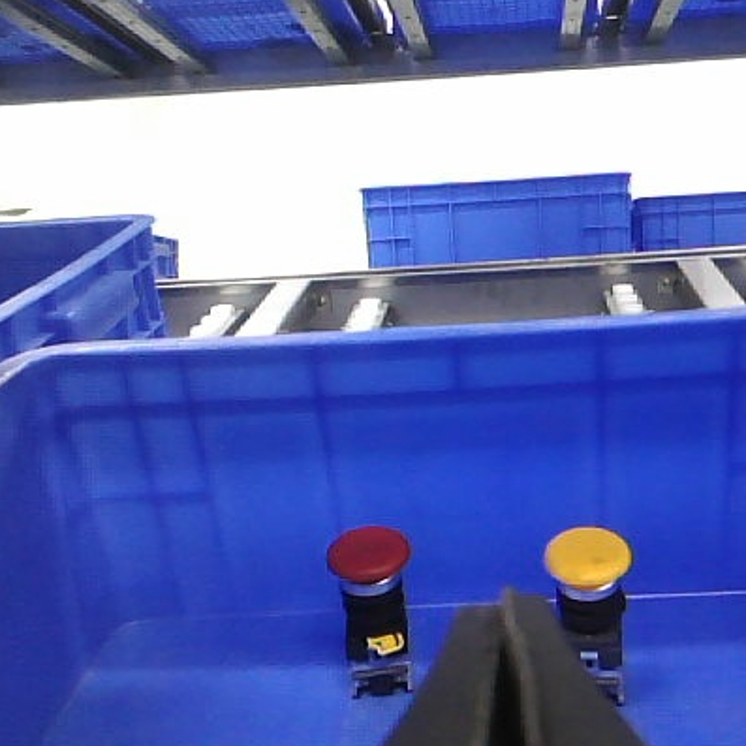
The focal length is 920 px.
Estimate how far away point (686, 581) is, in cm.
47.8
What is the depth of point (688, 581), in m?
0.478
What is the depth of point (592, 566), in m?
0.388
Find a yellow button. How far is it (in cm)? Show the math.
Position in the image: (585, 557)
Edges: (545, 558), (630, 558)
Span in the image = 630 - 545 = 85 px
Real span ≈ 3.6 cm
Distance = focal length · real span / span in the image = 920 · 3.6 / 85 = 39.0 cm
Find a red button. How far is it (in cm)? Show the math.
Position in the image: (371, 553)
Edges: (327, 555), (408, 555)
Span in the image = 408 - 327 = 81 px
Real span ≈ 3.6 cm
Distance = focal length · real span / span in the image = 920 · 3.6 / 81 = 40.9 cm
